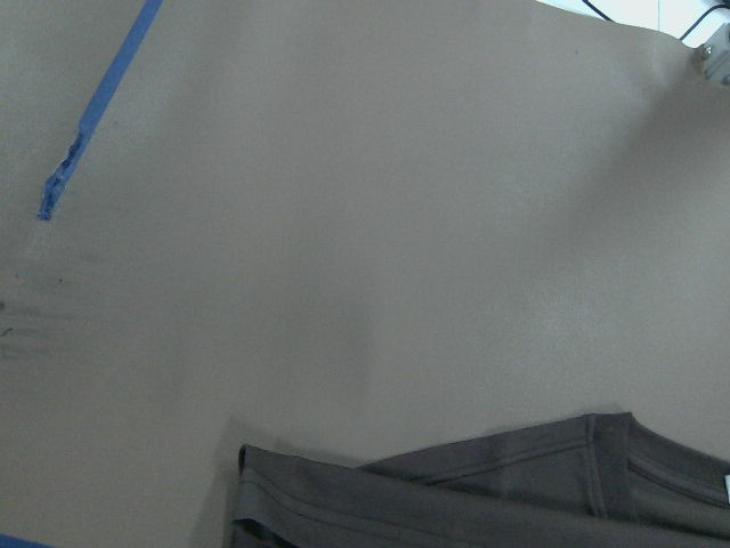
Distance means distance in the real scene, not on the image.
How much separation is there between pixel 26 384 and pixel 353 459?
0.153 meters

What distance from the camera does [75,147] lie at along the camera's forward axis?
28.6 cm

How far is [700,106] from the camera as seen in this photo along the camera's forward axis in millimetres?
366

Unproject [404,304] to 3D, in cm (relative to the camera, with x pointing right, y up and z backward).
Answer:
(2.1, -1.4, -28.2)

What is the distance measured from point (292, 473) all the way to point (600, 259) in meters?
0.209

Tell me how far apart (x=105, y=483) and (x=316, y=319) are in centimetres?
11.9

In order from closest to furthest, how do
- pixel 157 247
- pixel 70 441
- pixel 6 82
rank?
pixel 70 441, pixel 157 247, pixel 6 82

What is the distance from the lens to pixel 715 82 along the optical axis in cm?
37.6

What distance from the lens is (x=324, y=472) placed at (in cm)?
24.5

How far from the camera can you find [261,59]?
32.6 centimetres

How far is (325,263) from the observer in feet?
0.931

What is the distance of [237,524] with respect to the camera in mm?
232

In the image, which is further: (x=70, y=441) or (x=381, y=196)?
(x=381, y=196)

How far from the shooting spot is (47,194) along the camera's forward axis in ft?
0.900

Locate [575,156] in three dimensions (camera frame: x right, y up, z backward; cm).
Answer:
(13.2, 7.6, -33.4)

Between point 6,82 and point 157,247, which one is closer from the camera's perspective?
point 157,247

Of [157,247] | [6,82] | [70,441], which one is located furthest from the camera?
[6,82]

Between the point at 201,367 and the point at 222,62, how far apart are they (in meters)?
0.185

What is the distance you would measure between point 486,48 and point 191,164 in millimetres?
210

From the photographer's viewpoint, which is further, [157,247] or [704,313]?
[704,313]

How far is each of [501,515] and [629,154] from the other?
23.7 cm

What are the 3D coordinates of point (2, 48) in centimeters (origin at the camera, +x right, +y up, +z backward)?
(-20.8, 13.1, -30.2)

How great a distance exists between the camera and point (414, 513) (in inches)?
9.55
